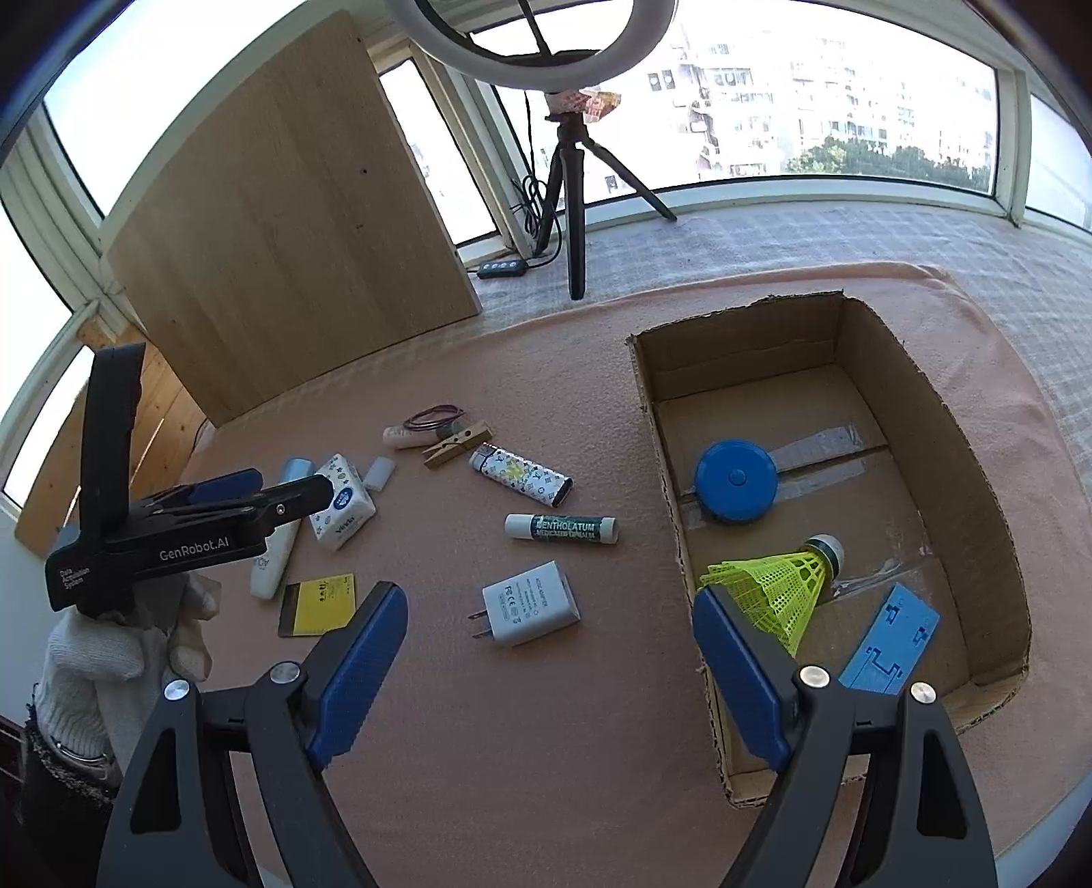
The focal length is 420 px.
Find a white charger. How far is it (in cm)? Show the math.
Position in the image: (529, 605)
Edges: (509, 579), (532, 639)
Size in the image = sqrt((532 - 509)^2 + (639 - 579)^2) = 64 px
Physical size: about 3.7 cm
Distance from the camera = focal length * physical size / size in the image = 420 * 3.7 / 64 = 24.3 cm
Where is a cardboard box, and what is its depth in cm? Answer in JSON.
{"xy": [809, 377], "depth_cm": 25.6}
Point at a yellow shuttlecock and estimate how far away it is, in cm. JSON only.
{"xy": [775, 590], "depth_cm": 14.9}
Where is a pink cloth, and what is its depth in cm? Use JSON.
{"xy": [559, 759], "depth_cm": 19.0}
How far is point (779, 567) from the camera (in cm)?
16.0
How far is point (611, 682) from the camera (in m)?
0.207
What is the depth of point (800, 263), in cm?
33.5
